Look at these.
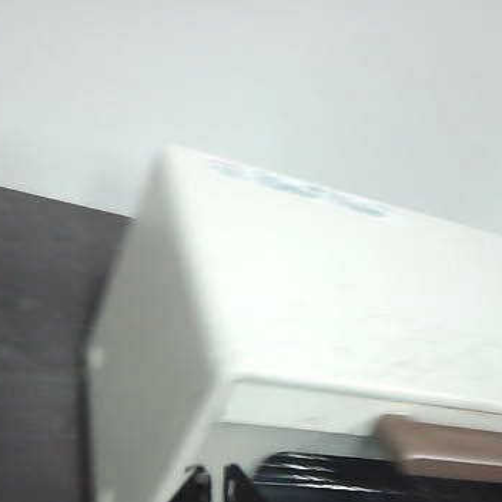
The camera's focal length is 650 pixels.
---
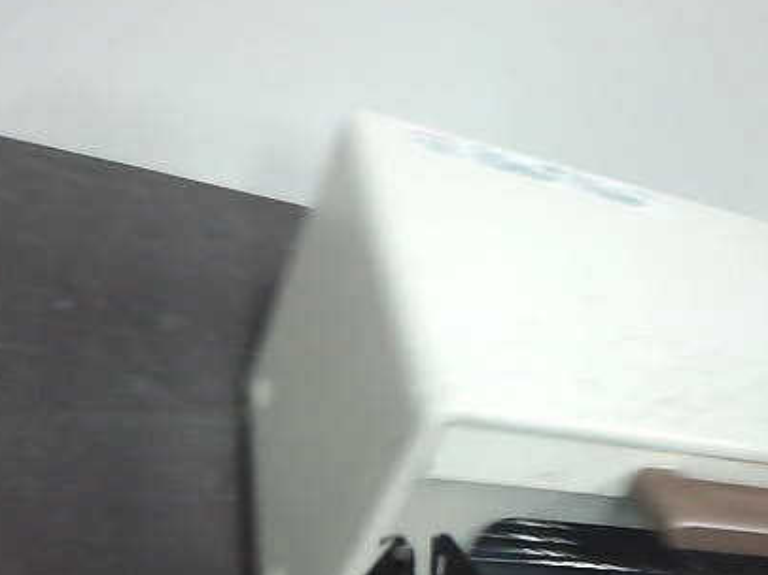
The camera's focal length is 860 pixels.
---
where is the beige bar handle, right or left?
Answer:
Right.
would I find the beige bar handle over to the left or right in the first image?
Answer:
Right.
